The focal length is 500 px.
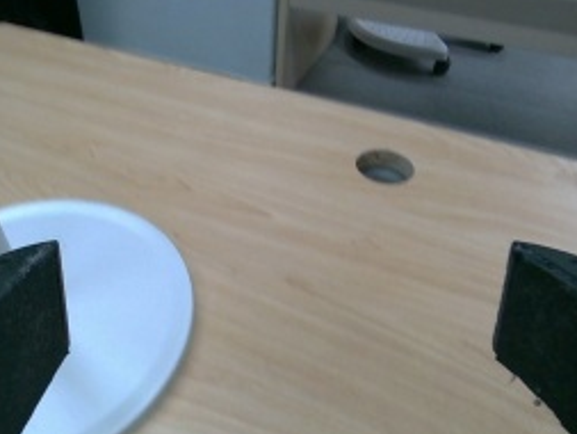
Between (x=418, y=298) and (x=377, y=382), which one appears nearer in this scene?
(x=377, y=382)

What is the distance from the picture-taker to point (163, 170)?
16.16 inches

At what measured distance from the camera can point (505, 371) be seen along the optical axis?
29.4 cm

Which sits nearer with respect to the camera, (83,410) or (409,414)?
(83,410)

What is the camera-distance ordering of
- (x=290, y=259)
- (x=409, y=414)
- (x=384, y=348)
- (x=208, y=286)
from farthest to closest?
(x=290, y=259)
(x=208, y=286)
(x=384, y=348)
(x=409, y=414)

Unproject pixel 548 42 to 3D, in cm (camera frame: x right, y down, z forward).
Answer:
(61.7, -41.6, 126.1)

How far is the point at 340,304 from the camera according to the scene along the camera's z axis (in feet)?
1.052

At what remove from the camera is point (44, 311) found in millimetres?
82

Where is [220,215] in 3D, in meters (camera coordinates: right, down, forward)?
(-0.053, -0.001, 0.374)

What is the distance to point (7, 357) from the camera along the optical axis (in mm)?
70

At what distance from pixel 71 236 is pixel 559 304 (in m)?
0.315

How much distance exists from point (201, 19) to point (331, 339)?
143.5cm

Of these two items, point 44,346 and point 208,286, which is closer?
point 44,346

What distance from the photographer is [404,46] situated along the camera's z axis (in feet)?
5.872

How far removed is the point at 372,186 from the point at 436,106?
140.3cm

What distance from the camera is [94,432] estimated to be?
23.6 cm

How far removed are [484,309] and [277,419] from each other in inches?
6.07

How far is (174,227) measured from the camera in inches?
14.20

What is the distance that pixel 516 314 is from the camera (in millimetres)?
93

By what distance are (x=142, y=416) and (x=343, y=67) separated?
5.804 ft

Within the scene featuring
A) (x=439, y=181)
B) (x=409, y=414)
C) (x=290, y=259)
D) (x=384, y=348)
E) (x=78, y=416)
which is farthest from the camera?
(x=439, y=181)

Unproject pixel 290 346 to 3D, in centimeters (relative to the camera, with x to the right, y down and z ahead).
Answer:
(0.1, 7.7, 29.4)

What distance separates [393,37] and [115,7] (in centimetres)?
95.8
